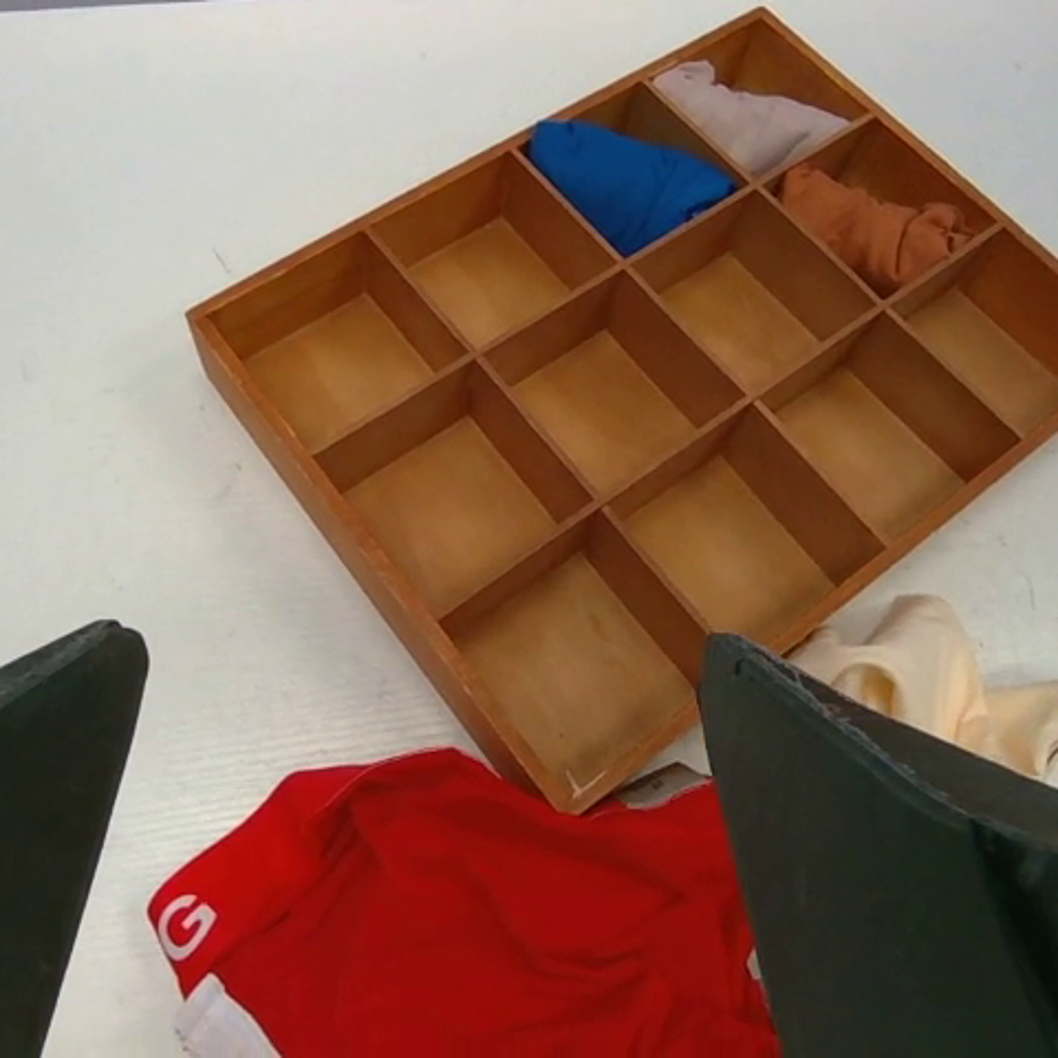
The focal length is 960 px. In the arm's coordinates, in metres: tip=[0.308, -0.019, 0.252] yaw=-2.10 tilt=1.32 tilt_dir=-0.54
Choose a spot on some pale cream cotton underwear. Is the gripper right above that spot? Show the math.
Pale cream cotton underwear: at (904, 673)
Where the gripper would land: (409, 832)
Gap right in the image ≈ 0.174 m
Gap up in the image ≈ 0.053 m
Image right, in the arm's axes = (cos(yaw), sin(yaw)) = (cos(-2.10), sin(-2.10)) = (-0.505, -0.863)
Image up, in the arm's axes = (-sin(yaw), cos(yaw)) = (0.863, -0.505)
Move = gap right * image right + gap up * image up = 0.174 * (-0.505, -0.863) + 0.053 * (0.863, -0.505) = (-0.042, -0.177) m
Goal = tip + move = (0.308, -0.019) + (-0.042, -0.177) = (0.266, -0.196) m
Distance to move = sqrt((-0.042)^2 + (-0.177)^2) = 0.182 m
Lined up (within 0.02 m)? 0.182 >= 0.02, so no
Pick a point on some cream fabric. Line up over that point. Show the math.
Cream fabric: at (768, 131)
Where the gripper would land: (409, 832)
Gap right in the image ≈ 0.168 m
Gap up in the image ≈ 0.336 m
Image right, in the arm's axes = (cos(yaw), sin(yaw)) = (cos(-2.10), sin(-2.10)) = (-0.505, -0.863)
Image up, in the arm's axes = (-sin(yaw), cos(yaw)) = (0.863, -0.505)
Move = gap right * image right + gap up * image up = 0.168 * (-0.505, -0.863) + 0.336 * (0.863, -0.505) = (0.205, -0.315) m
Goal = tip + move = (0.308, -0.019) + (0.205, -0.315) = (0.513, -0.334) m
Distance to move = sqrt(0.205^2 + (-0.315)^2) = 0.376 m
Lined up before moving (within 0.02 m)? 0.376 >= 0.02, so no
